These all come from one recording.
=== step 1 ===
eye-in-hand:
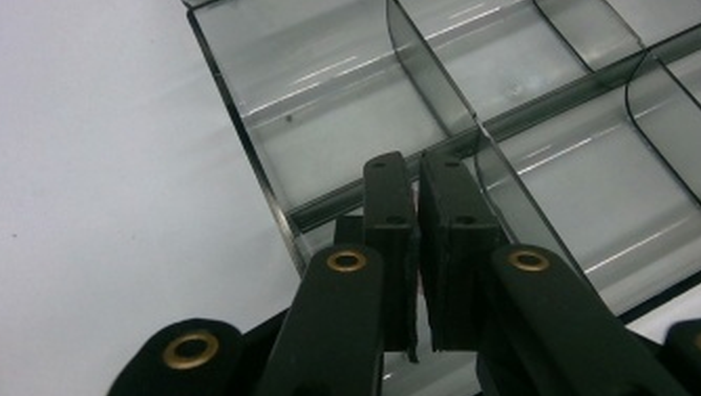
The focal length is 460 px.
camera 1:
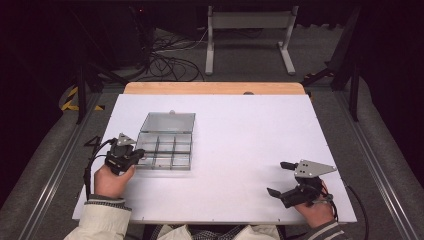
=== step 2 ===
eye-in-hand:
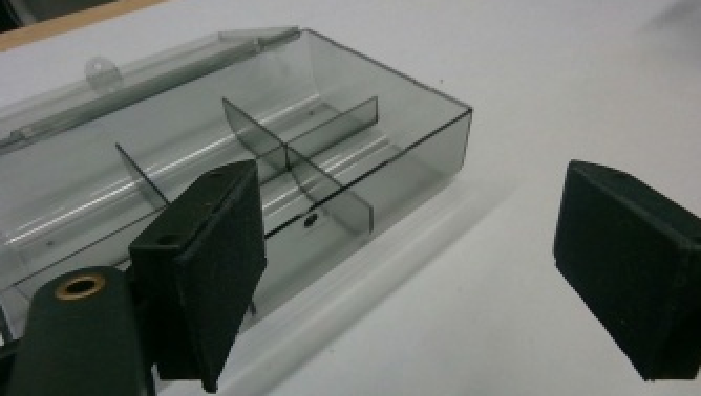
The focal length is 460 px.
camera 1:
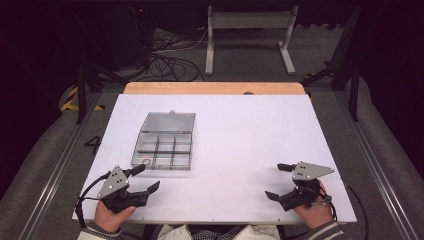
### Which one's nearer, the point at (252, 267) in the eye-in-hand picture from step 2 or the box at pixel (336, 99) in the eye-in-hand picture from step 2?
The point at (252, 267) in the eye-in-hand picture from step 2

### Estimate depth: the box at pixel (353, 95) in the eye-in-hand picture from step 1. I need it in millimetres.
168 mm

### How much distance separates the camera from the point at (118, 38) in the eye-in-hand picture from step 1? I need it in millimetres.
192 mm

